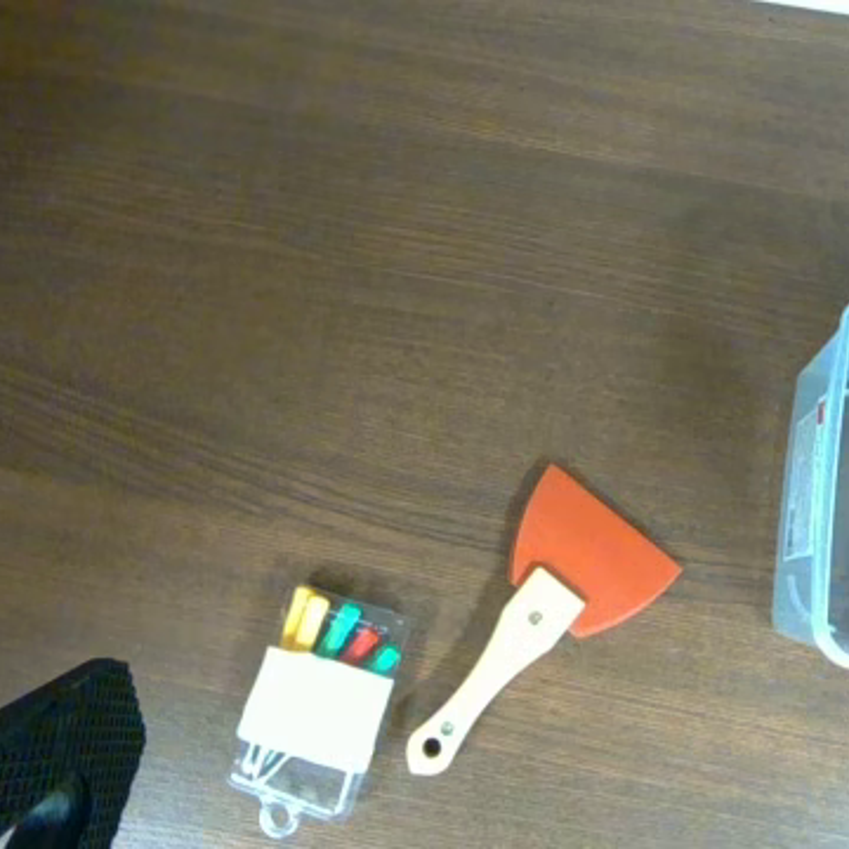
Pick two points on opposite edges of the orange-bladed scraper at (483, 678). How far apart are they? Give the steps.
True span ≈ 18.0 cm
Edges: (410, 769), (617, 515)
Span in the image = √((617 - 410)² + (769 - 515)²) = 328 px
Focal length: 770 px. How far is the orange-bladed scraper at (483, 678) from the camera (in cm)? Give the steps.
Distance from the camera = focal length × true span / span in the image = 770 × 18.0 / 328 = 42.3 cm
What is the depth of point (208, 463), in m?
0.467
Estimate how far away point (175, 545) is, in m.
0.454
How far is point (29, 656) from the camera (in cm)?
44.0
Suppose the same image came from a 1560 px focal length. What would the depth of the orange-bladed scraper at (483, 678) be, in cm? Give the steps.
Distance from the camera = focal length × true span / span in the image = 1560 × 18.0 / 328 = 85.6 cm
